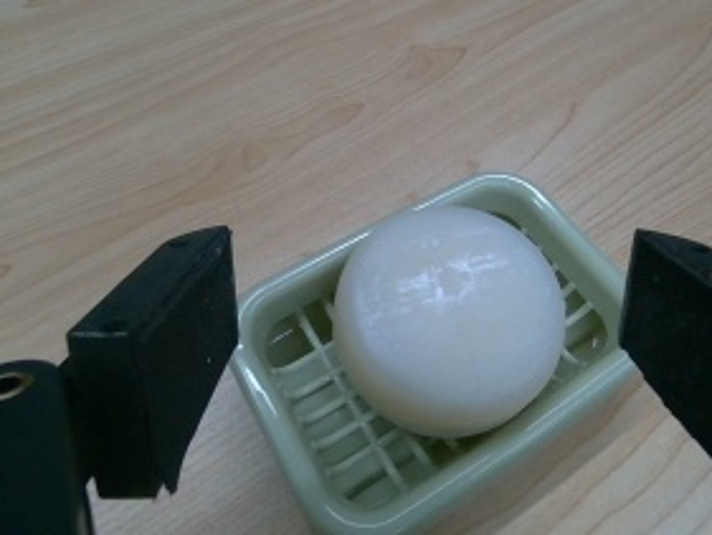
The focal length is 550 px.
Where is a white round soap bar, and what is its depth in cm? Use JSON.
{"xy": [447, 300], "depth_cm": 14.9}
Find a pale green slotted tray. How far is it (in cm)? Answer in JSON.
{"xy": [381, 477], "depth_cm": 15.6}
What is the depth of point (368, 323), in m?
0.148
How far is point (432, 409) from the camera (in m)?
0.143
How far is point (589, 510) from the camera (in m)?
0.170
